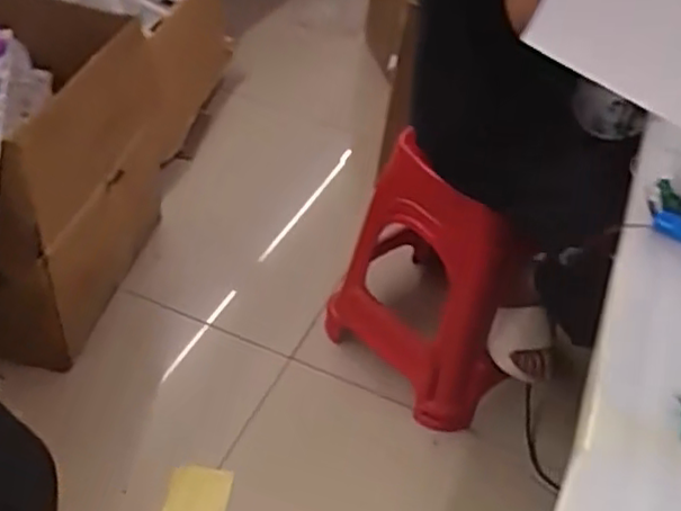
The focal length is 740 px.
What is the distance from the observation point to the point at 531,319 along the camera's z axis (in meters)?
1.34

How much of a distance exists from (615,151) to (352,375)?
0.68 meters

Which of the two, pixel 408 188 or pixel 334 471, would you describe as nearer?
pixel 408 188

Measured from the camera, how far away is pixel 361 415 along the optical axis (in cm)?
150.4

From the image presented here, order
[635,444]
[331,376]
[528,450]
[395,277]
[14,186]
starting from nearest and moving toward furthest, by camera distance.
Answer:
[635,444], [14,186], [528,450], [331,376], [395,277]

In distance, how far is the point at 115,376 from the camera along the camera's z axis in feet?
5.75

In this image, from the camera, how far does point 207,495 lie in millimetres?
1286

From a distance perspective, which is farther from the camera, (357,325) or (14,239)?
(357,325)

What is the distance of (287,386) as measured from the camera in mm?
1603

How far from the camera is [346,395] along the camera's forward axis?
1530mm

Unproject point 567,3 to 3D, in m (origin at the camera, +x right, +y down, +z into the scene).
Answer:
(0.148, -0.164, 0.470)

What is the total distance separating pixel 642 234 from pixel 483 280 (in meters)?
0.69

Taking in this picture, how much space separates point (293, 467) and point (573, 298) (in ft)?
2.22

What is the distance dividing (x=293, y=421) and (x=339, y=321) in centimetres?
23.4

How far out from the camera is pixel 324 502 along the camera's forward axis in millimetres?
1482

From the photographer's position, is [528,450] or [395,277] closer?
[528,450]

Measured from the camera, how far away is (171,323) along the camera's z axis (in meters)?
1.70

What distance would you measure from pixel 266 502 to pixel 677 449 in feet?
3.45

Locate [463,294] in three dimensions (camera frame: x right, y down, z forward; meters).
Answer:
(0.228, 0.072, 1.369)

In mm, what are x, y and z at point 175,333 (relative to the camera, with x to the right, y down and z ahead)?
(-372, 176, 1710)

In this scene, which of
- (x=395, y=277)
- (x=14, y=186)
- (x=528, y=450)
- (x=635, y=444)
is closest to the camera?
(x=635, y=444)

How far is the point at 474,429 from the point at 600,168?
1.800ft

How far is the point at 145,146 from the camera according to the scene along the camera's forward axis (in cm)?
159.4
